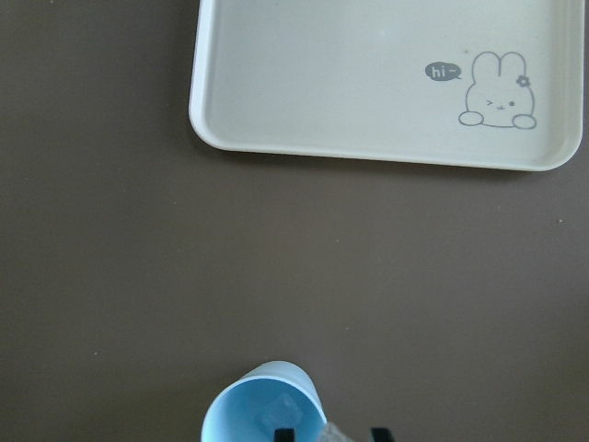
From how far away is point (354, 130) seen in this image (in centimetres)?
34.6

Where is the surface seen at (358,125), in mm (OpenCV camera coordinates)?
(51, -76, 346)

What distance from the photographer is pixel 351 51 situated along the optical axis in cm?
35.3

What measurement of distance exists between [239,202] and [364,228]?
0.104m

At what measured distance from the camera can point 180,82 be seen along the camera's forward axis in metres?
0.362

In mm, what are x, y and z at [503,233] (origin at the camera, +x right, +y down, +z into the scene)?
(162, 11, 332)

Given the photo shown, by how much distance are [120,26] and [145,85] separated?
6.0 centimetres

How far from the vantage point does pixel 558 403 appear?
0.317 m

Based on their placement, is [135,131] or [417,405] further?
[135,131]

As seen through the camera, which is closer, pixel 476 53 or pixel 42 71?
pixel 476 53

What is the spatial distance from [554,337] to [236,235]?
0.846 feet

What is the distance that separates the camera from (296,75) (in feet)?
1.161

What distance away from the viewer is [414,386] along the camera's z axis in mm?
326

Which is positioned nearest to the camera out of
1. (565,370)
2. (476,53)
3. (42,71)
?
(565,370)

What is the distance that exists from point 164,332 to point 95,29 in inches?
10.61

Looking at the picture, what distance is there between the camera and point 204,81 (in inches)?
14.01

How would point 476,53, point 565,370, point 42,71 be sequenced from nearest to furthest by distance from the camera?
point 565,370, point 476,53, point 42,71

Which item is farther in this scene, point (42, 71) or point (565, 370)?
point (42, 71)

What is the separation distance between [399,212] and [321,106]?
10.7 cm

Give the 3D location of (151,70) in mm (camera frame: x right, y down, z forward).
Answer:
(-124, -128, 365)

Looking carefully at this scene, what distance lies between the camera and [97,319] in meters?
0.348

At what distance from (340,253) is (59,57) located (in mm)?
298

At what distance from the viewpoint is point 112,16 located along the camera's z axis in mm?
372
